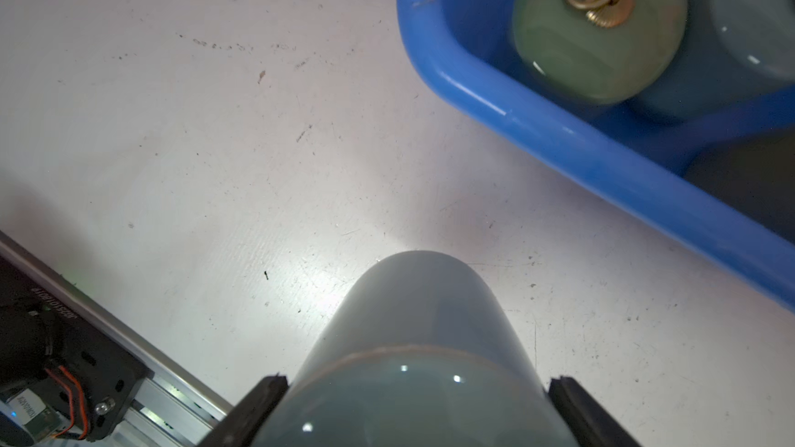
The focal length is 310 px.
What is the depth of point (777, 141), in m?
0.157
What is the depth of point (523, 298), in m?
0.242
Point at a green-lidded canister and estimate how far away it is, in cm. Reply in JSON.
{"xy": [599, 14], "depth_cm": 14.0}
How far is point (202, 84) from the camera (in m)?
0.257
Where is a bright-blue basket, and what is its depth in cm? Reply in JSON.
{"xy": [623, 157], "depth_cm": 11.3}
